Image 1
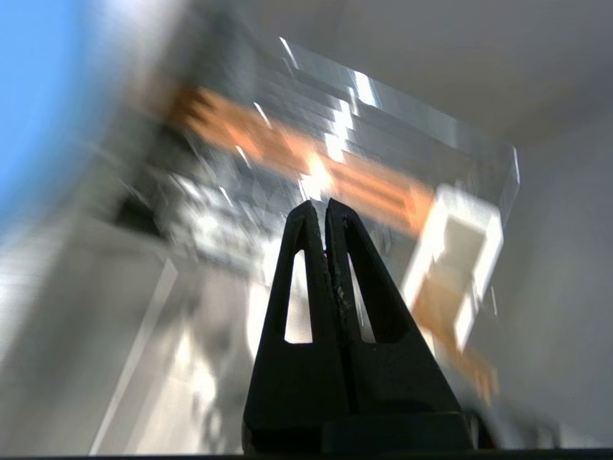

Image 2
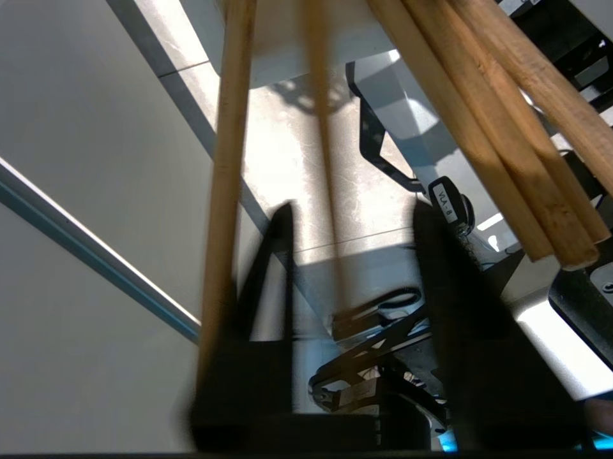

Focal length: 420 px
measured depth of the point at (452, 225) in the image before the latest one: 19 inches
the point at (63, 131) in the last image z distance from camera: 17 inches
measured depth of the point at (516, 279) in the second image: 13 inches
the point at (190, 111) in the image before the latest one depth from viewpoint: 18 inches
